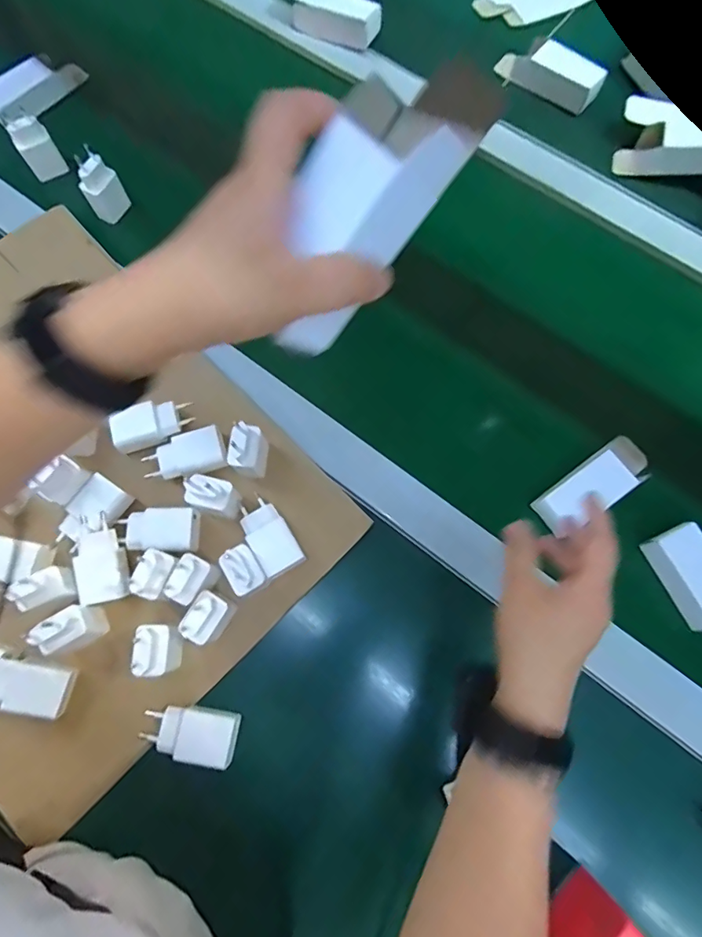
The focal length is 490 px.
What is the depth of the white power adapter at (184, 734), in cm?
41.7
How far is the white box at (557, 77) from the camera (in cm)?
63.9
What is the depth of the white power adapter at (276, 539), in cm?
46.6
